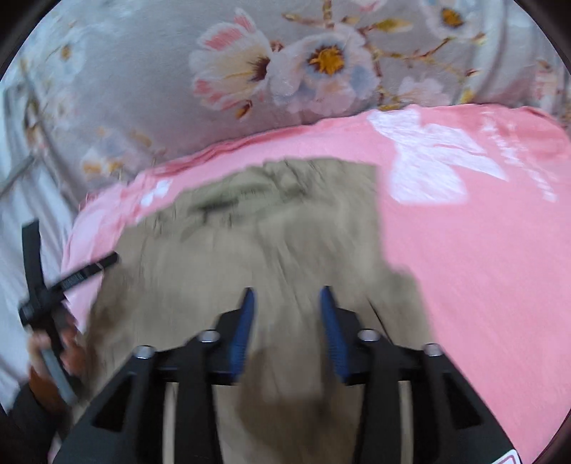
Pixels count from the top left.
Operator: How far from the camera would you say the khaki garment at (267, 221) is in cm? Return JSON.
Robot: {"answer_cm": 27.2}
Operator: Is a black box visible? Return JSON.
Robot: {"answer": false}
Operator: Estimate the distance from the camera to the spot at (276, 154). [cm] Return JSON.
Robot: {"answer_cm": 39.6}
